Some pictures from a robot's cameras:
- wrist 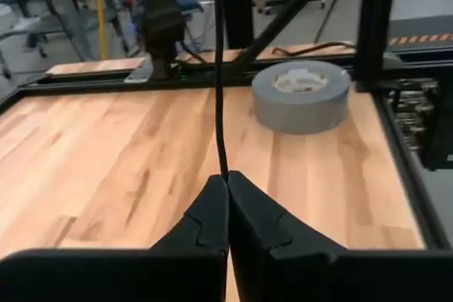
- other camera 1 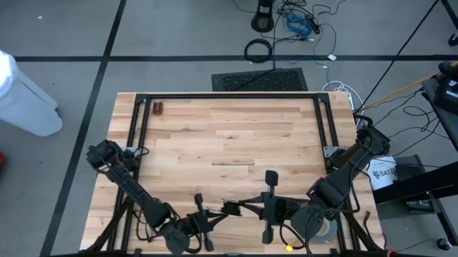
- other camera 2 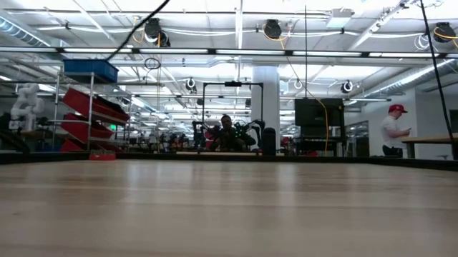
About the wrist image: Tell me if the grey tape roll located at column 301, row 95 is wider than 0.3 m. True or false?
false
